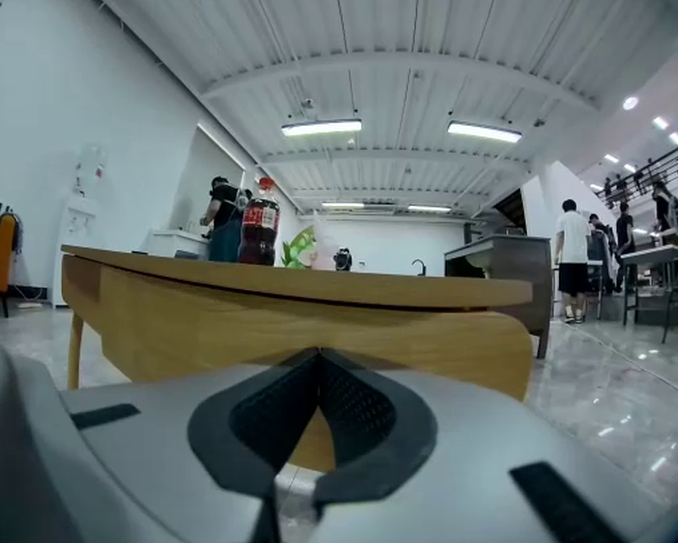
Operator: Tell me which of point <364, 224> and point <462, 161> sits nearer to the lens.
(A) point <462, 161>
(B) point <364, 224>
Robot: A
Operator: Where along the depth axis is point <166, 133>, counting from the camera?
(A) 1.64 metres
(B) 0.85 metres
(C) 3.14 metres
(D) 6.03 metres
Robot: A
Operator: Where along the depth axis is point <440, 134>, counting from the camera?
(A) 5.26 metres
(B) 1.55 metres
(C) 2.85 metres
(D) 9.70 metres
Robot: C
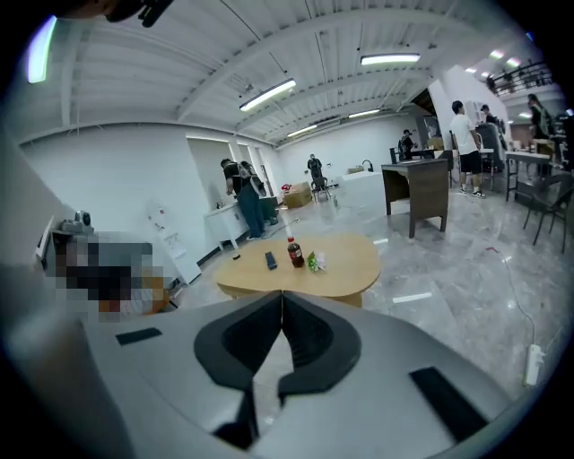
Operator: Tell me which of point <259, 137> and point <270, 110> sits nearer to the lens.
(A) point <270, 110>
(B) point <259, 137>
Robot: A
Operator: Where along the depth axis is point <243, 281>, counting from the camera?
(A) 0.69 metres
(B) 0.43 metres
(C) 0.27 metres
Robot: A
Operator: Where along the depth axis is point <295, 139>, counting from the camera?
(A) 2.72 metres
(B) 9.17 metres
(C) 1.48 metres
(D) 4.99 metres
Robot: D
